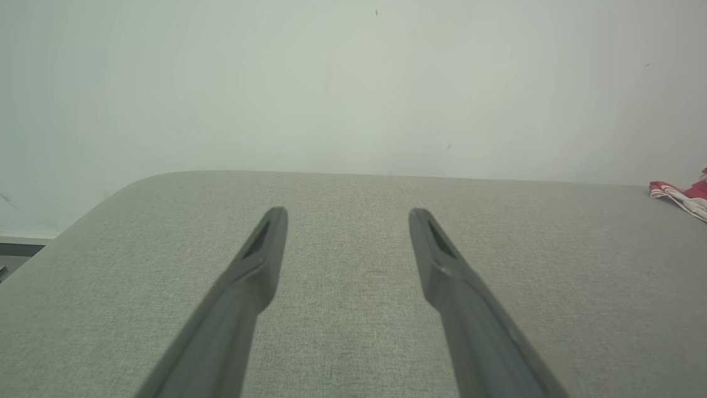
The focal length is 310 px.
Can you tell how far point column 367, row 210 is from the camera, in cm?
37.8 centimetres.
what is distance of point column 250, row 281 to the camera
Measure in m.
Looks like 0.078 metres.
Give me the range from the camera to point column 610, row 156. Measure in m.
I'd say 0.713 metres.
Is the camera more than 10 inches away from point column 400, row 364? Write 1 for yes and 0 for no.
0
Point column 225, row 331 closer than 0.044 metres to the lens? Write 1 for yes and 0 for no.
0
